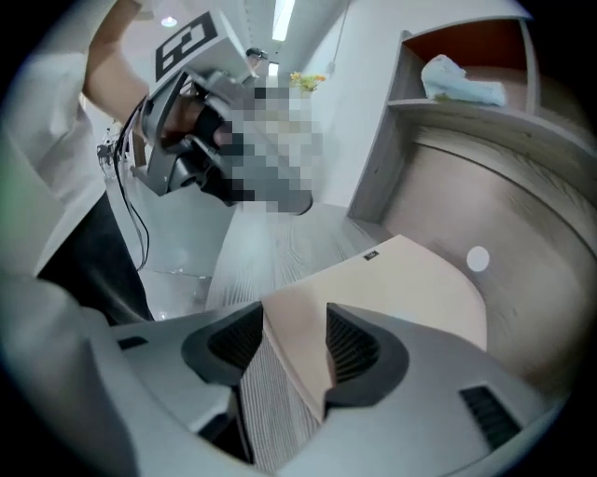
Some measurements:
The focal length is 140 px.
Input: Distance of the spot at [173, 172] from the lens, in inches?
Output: 3.7 inches
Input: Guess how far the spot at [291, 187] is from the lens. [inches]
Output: 3.8 inches
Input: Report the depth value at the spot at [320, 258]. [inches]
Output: 10.0 inches
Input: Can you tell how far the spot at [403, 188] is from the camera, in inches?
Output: 13.7 inches
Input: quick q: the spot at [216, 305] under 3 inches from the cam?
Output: no
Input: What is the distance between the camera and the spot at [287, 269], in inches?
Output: 8.7 inches
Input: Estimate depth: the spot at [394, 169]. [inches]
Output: 13.6 inches
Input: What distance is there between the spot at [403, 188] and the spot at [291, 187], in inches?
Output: 16.6 inches
